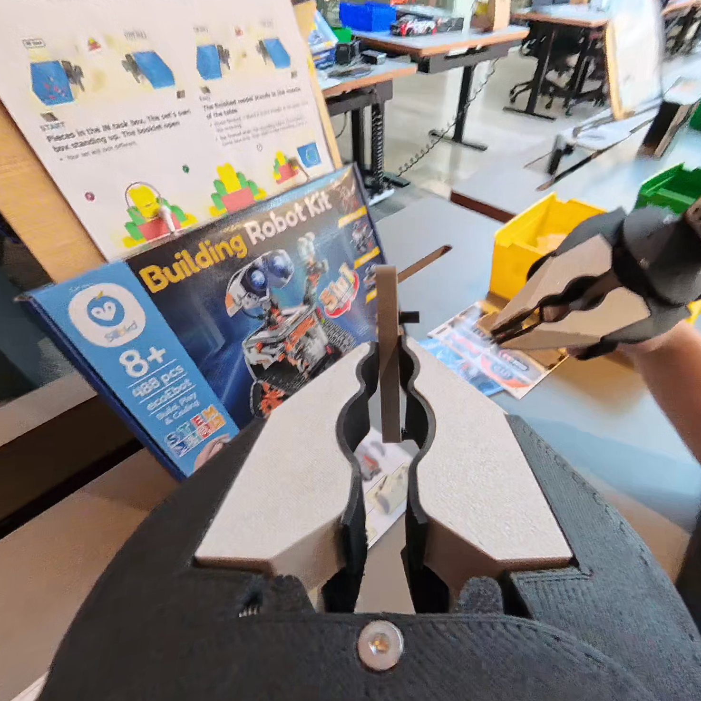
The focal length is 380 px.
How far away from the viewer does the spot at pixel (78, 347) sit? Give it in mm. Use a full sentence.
The z-distance from the camera to the spot at pixel (78, 347) is 294 millimeters.

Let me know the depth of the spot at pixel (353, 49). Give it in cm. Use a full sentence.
Along the camera's viewing axis, the spot at pixel (353, 49) is 219.1 centimeters out.

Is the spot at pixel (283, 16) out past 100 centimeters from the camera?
No

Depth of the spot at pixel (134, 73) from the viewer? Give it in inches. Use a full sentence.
The camera is separated from the spot at pixel (134, 73) by 14.2 inches.

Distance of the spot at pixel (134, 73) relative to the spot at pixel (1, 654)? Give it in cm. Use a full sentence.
In the real scene, the spot at pixel (1, 654) and the spot at pixel (134, 73) are separated by 48.2 centimeters, point to point.

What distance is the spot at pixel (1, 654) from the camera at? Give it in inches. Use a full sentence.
The range from the camera to the spot at pixel (1, 654) is 12.5 inches.

